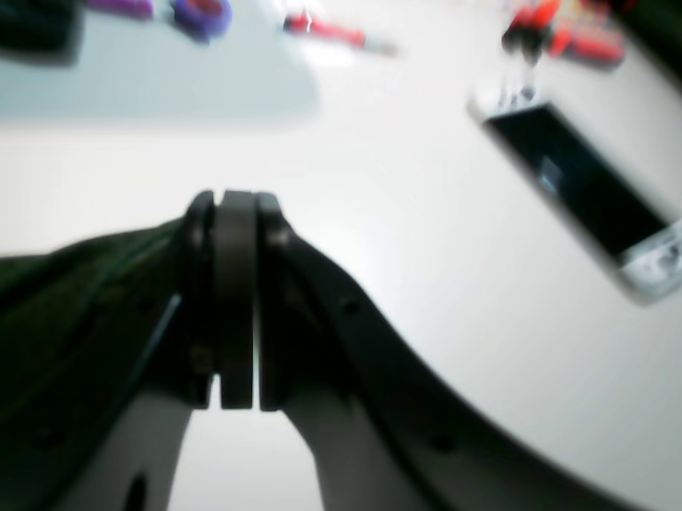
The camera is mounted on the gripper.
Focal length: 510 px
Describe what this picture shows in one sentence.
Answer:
A black gripper reaches over a white surface, with a white phone with a dark screen lying to the right and several blurry colourful objects along the top.
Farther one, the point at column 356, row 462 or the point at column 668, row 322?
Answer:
the point at column 668, row 322
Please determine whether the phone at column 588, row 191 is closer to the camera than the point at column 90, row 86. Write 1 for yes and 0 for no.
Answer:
0
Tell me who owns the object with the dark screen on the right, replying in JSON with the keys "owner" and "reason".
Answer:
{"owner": null, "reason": "The photo can't show who owns it."}
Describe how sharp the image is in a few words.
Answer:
Blurry, especially the background objects.
